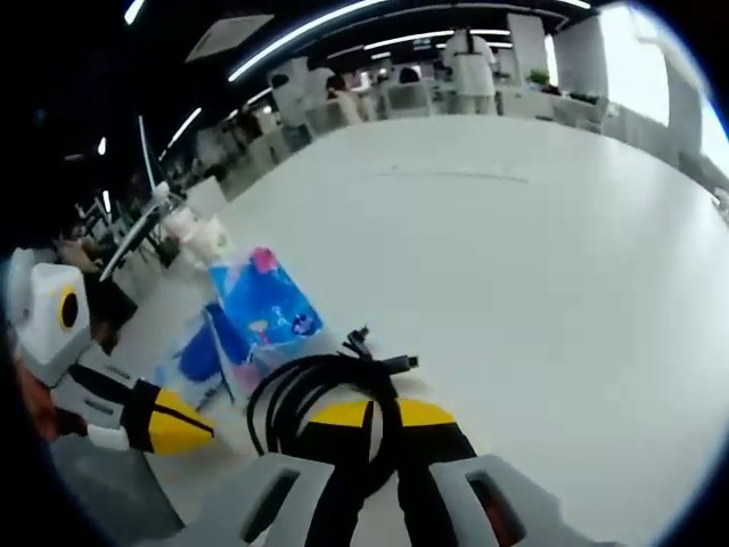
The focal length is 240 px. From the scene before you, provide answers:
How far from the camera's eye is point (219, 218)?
0.539 meters

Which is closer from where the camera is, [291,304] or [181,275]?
[291,304]

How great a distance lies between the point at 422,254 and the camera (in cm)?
23.4

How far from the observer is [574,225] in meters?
0.206

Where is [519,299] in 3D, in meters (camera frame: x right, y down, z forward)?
(0.117, 0.012, 0.171)

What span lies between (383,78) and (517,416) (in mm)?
3665

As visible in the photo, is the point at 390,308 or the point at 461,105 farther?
the point at 461,105

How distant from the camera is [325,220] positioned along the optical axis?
333mm

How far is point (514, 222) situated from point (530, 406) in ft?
0.643

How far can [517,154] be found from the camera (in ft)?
1.180

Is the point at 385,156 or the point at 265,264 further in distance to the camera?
the point at 385,156

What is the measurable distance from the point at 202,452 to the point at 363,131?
0.954 metres

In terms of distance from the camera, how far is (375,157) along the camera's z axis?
0.482 meters

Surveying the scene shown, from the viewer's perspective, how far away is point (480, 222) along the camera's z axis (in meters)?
0.246

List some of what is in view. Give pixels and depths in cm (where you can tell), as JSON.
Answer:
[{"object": "cable", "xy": [313, 393]}, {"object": "tissue pack", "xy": [268, 302], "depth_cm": 19.8}]

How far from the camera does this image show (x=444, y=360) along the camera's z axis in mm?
157

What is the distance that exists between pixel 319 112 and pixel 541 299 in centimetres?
230.1

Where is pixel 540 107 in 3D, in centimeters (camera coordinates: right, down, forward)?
(194.8, -208.9, 175.8)
